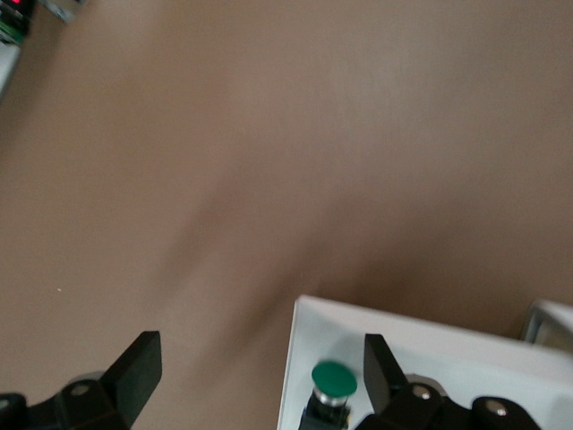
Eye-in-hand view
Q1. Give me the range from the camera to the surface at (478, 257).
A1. It's about 33.6 cm away.

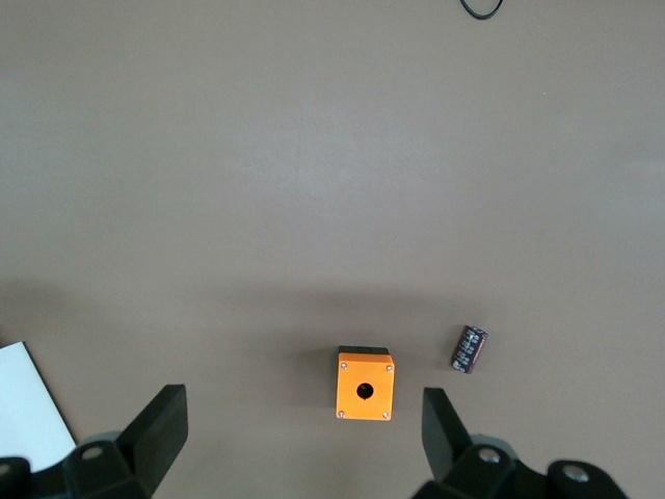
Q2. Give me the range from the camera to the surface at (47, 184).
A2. It's about 55.7 cm away.

